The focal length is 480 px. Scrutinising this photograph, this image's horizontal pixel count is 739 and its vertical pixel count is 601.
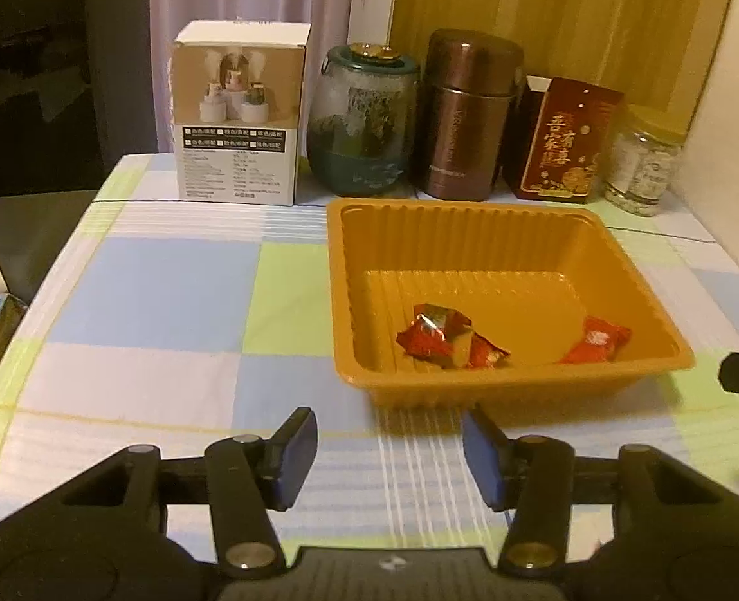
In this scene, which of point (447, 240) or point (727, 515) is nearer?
point (727, 515)

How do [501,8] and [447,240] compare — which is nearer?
[447,240]

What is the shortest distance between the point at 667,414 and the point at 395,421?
234 mm

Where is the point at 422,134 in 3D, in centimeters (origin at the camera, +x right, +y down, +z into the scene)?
(6.0, -19.4, 53.7)

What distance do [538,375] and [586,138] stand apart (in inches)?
15.08

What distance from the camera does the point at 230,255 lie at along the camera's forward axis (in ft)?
1.454

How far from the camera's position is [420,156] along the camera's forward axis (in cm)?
55.2

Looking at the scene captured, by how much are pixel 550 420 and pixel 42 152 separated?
2.603ft

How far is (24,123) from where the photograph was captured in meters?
0.580

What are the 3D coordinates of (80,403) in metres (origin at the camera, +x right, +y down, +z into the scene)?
(-0.212, 0.074, 0.300)

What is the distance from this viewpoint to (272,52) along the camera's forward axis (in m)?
0.403

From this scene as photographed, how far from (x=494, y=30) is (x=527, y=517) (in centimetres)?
59.7

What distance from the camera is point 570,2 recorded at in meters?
0.492

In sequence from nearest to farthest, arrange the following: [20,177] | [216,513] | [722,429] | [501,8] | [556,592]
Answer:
[556,592]
[216,513]
[722,429]
[501,8]
[20,177]

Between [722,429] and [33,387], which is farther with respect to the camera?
[722,429]

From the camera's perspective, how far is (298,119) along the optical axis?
45.5cm

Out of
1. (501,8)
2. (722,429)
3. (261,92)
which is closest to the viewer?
(722,429)

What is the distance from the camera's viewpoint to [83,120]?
59.8cm

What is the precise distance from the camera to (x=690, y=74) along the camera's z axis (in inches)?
21.86

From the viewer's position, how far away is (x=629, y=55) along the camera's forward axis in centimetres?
53.9

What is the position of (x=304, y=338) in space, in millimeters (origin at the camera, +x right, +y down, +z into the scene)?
(-51, 30, 376)

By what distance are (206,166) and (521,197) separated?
38.2cm

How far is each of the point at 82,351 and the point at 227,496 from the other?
329 mm
